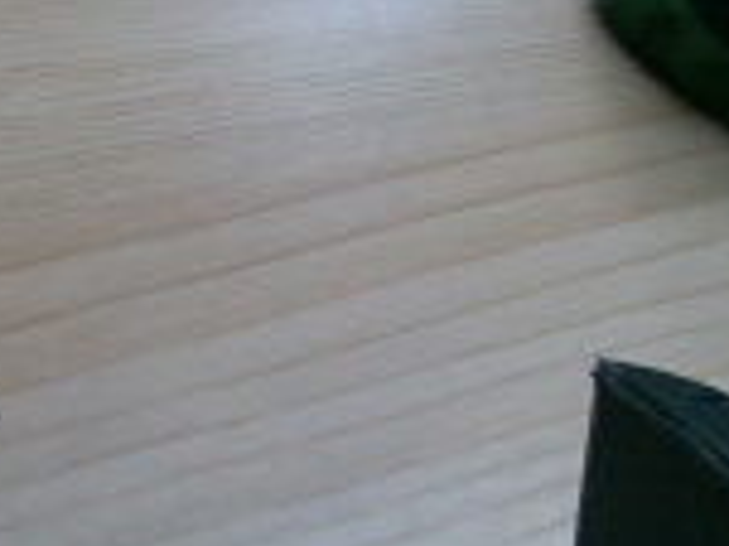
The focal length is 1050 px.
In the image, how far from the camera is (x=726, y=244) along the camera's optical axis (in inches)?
8.27

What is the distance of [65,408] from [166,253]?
3.5cm

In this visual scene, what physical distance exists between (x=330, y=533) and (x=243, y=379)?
0.028 m

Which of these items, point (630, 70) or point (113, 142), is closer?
point (113, 142)

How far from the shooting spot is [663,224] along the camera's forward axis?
20.9 cm

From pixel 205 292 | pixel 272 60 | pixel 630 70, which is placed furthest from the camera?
pixel 630 70

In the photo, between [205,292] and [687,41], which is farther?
[687,41]

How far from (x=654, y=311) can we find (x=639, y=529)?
0.344 feet

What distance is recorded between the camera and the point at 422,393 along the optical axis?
17.2 centimetres

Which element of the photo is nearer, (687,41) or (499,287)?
(499,287)

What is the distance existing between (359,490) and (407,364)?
2.5 cm

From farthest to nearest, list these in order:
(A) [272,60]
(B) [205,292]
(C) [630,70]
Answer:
(C) [630,70] > (A) [272,60] > (B) [205,292]

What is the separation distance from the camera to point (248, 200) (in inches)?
7.40

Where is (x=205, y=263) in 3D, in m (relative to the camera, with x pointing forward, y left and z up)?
(0.177, 0.027, 0.002)

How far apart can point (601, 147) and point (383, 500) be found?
93 millimetres

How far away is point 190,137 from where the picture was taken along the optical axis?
0.194 metres

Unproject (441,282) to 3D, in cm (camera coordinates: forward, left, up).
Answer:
(18.7, -1.2, -0.2)

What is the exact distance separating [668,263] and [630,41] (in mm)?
57

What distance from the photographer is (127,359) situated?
0.162m

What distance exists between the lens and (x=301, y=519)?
6.03 inches

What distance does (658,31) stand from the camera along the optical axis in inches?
8.99

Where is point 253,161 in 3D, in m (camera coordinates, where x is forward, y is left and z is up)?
(0.194, 0.021, 0.020)

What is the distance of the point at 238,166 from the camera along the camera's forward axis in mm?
192
